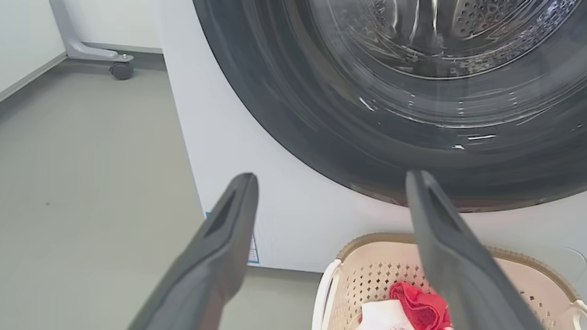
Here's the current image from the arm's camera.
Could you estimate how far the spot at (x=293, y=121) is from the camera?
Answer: 39.8 centimetres
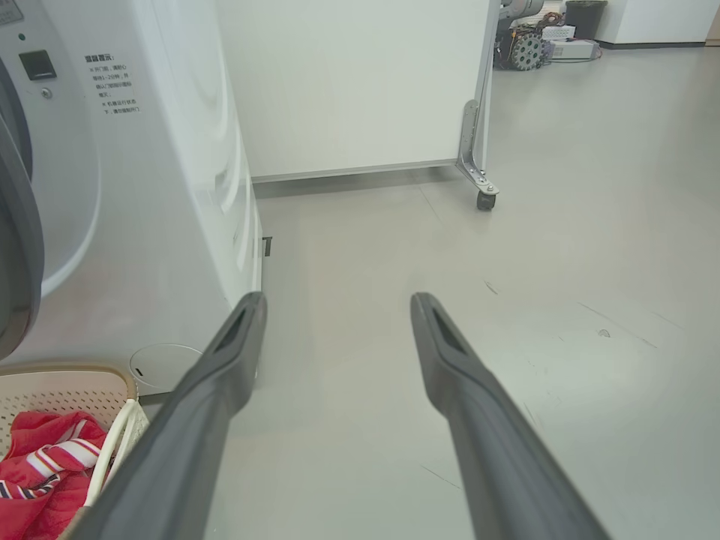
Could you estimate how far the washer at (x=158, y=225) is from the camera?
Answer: 35.9 centimetres
